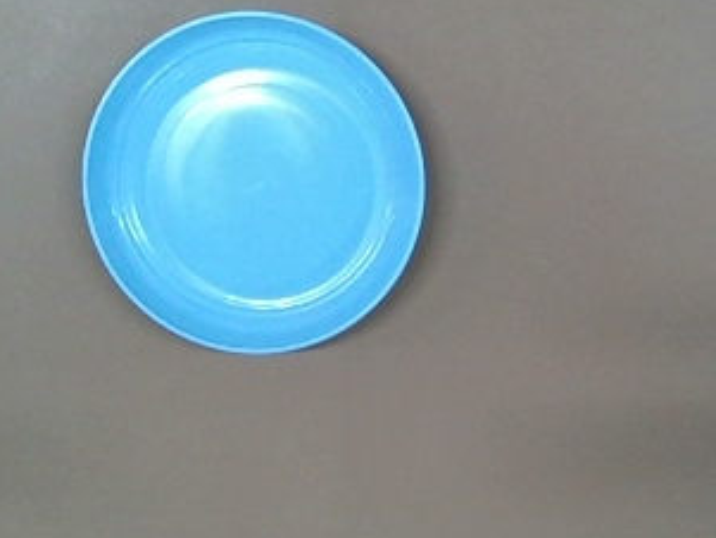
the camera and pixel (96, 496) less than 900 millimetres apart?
yes
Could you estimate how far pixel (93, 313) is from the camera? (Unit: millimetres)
581 millimetres
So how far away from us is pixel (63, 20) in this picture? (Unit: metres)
0.553 metres
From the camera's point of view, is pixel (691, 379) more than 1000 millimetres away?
no
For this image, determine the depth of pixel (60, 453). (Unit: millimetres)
598 millimetres
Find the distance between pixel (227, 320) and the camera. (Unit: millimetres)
563 millimetres
